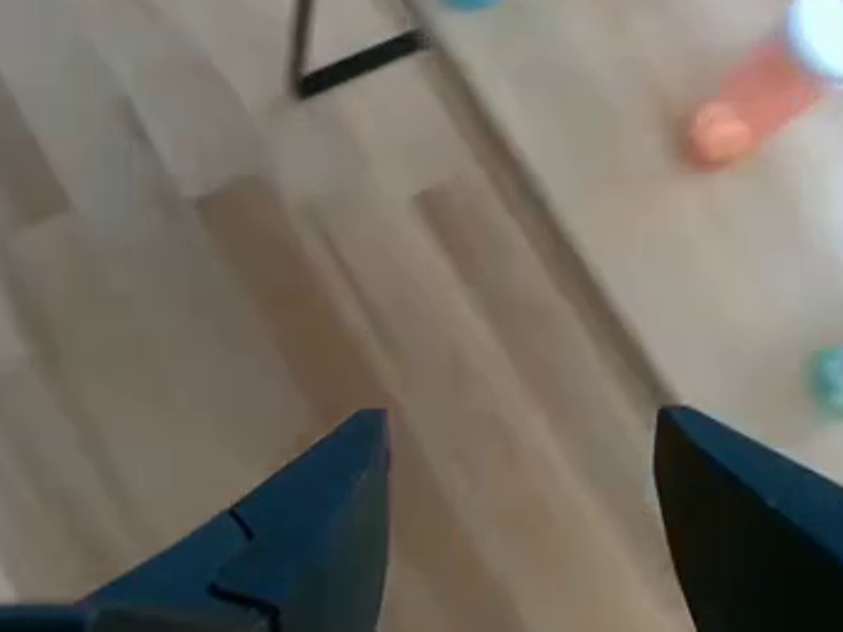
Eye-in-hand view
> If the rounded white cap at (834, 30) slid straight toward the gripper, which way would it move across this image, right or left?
Left.
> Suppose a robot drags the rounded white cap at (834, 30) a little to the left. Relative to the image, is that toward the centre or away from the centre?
Toward the centre.
